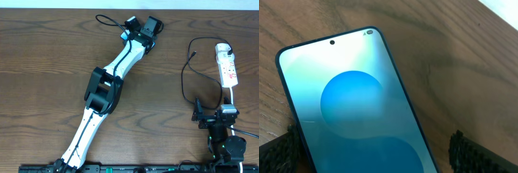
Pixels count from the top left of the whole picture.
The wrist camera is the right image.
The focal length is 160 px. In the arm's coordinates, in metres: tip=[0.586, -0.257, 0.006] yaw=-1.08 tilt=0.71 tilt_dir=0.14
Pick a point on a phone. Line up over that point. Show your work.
Phone: pixel (361, 106)
Spot straight below the gripper: (370, 139)
Offset right in the image ≈ -0.007 m
Offset up in the image ≈ 0.022 m
Image right, in the arm's axes = (cos(yaw), sin(yaw)) = (cos(-1.08), sin(-1.08)) = (0.471, -0.882)
Image up, in the arm's axes = (-sin(yaw), cos(yaw)) = (0.882, 0.471)
Move = offset right × image right + offset up × image up = -0.007 × (0.471, -0.882) + 0.022 × (0.882, 0.471) = (0.016, 0.017) m
Goal = tip + move = (0.586, -0.257) + (0.016, 0.017) = (0.602, -0.240) m
Distance to move = √(0.016² + 0.017²) = 0.023 m
Lined up already (within 0.02 m)? 0.023 ≥ 0.02, so no
